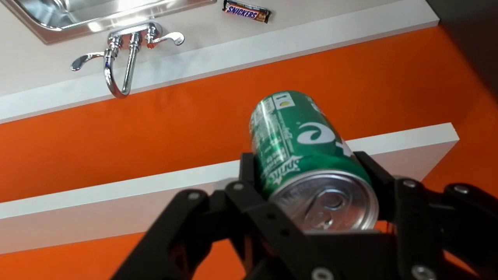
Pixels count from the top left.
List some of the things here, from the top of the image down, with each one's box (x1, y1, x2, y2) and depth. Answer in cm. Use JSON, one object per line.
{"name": "chrome faucet", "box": [71, 22, 184, 99], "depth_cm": 73.4}
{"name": "white shelf", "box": [0, 123, 459, 254], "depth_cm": 43.1}

